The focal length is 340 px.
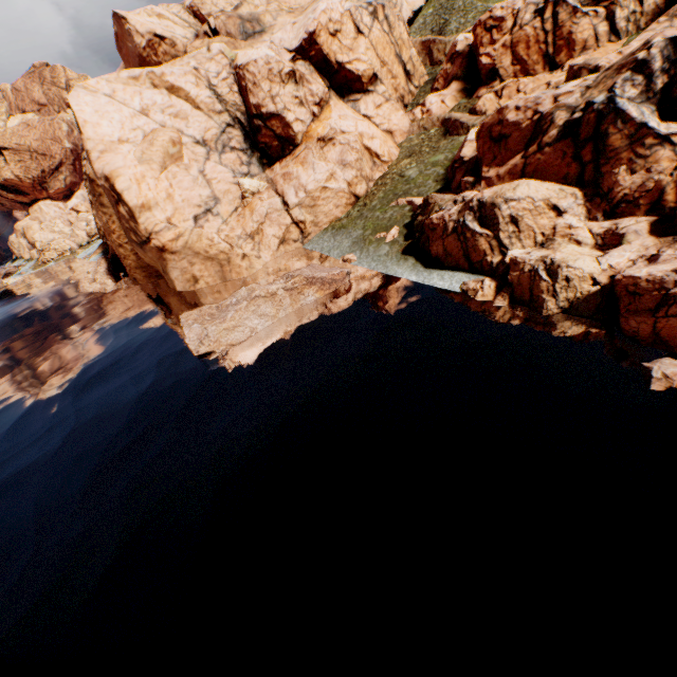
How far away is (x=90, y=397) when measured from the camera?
22578mm

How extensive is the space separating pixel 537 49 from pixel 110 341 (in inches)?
1975

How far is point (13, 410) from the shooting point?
23.9 meters

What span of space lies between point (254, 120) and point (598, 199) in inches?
1470

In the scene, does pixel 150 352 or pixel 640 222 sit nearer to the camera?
pixel 640 222

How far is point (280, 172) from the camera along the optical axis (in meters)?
40.2

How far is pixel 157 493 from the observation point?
14438 millimetres

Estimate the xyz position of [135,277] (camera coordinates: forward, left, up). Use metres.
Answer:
(40.56, 24.27, 7.29)

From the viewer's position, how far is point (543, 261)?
55.2 ft

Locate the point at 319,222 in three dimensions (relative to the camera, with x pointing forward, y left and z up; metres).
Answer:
(35.56, 1.94, 12.17)

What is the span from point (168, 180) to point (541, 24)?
135 ft

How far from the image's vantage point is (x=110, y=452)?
17.5m

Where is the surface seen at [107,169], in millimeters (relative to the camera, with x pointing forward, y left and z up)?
(32719, 22341, 16308)

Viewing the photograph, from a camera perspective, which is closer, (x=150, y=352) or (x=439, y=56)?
(x=150, y=352)

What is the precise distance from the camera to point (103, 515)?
1427 cm

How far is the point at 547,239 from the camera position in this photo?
1866 centimetres

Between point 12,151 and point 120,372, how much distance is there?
89.8 metres

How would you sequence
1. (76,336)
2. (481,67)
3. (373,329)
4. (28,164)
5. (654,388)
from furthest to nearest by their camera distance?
(28,164) > (481,67) > (76,336) > (373,329) > (654,388)

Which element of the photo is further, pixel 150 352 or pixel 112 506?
pixel 150 352

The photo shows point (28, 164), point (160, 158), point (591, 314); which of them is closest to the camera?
point (591, 314)

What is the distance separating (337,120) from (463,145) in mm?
16454

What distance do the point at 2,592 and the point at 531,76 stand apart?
54523 millimetres

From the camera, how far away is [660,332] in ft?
43.0
